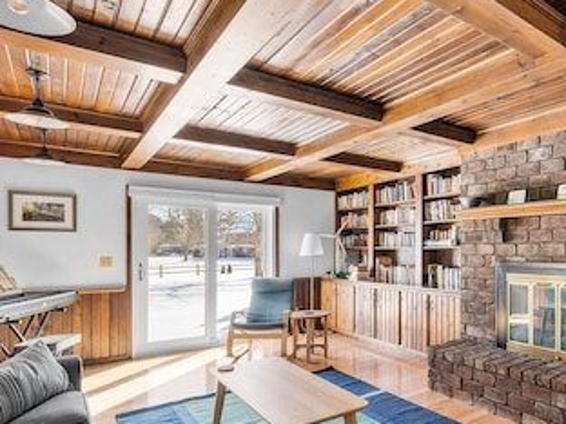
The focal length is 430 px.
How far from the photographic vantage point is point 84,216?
5269mm

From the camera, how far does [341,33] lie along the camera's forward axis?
2.22m

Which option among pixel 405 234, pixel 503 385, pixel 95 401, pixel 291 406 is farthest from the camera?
pixel 405 234

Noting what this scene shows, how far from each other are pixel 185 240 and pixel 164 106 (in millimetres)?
2725

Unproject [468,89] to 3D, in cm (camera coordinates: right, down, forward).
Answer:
(110, -71, 242)

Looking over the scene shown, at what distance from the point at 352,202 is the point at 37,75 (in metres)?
3.96

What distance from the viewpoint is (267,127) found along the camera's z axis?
4.00 meters

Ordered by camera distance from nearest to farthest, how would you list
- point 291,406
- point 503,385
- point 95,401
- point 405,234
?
point 291,406 < point 503,385 < point 95,401 < point 405,234

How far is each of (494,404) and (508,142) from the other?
7.00ft

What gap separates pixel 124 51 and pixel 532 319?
3167 mm

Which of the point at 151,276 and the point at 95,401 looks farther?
the point at 151,276

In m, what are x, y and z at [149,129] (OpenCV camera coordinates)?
(-0.92, -0.59, 3.73)

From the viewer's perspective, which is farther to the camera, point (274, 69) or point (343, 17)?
point (274, 69)

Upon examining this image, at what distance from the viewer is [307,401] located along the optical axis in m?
2.14

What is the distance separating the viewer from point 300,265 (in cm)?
622

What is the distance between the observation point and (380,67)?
256 centimetres

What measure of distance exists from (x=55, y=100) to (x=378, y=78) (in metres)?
2.39

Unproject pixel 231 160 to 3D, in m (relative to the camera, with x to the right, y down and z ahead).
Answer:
(-0.50, -0.56, 5.44)

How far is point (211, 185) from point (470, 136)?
328 cm

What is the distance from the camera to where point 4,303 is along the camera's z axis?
13.0 ft

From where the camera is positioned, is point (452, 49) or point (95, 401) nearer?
point (452, 49)

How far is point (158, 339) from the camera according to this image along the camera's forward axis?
5385 mm

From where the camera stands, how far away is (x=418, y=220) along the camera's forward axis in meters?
4.81
